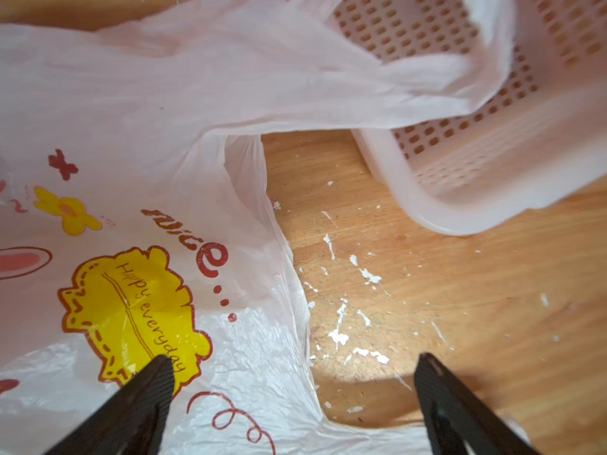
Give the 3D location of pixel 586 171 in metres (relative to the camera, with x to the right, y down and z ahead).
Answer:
(0.142, -0.026, 0.134)

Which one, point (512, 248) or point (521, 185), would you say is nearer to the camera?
point (521, 185)

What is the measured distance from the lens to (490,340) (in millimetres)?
239

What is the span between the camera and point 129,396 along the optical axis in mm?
70

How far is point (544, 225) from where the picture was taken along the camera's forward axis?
0.814ft

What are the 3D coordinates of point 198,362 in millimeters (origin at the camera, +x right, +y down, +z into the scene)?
(-73, 88, 179)

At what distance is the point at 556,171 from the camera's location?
0.437ft

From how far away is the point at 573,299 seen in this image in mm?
249

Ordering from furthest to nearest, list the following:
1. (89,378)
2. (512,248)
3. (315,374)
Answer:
(512,248) → (315,374) → (89,378)

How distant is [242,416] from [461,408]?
0.17 meters

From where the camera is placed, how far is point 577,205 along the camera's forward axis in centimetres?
25.3

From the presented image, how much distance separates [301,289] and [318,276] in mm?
17

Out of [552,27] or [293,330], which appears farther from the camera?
[552,27]

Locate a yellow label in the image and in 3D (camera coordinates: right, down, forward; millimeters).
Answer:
(132, 313), at (-115, 54, 170)

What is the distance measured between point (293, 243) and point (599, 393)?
1.012 feet

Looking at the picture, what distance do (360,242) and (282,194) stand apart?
7.8 centimetres

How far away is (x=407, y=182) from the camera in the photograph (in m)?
0.12

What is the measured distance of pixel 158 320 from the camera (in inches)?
6.86
